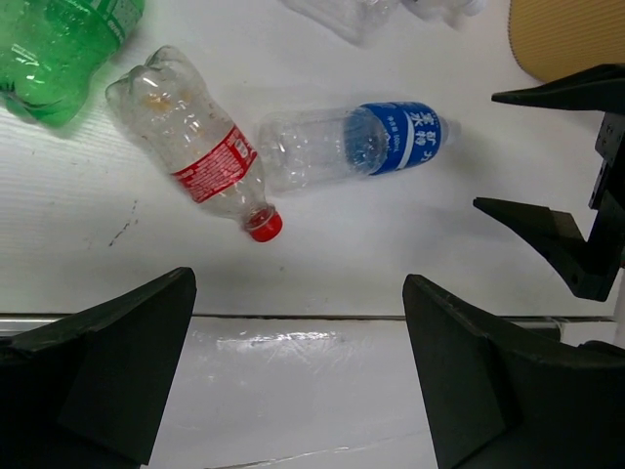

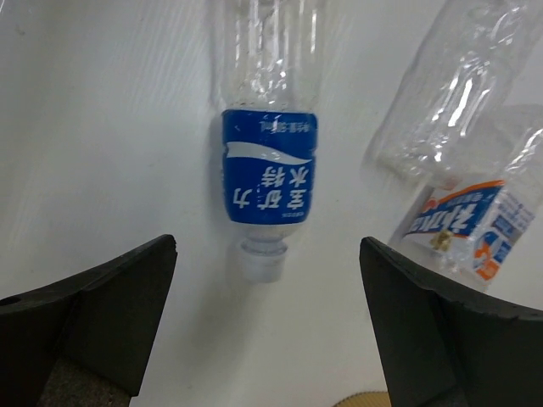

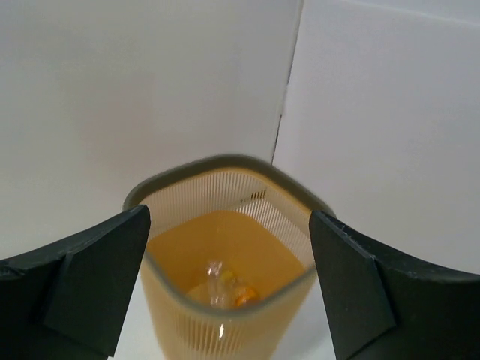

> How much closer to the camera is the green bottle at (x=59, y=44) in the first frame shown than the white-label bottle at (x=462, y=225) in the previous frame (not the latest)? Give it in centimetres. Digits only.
3.5
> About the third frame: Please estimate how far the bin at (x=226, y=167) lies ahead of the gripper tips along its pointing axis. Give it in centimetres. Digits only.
25.3
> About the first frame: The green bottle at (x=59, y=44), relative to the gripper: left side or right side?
left
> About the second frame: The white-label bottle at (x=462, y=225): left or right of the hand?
right
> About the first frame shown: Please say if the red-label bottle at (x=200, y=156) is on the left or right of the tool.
left
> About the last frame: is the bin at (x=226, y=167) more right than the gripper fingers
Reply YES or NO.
NO
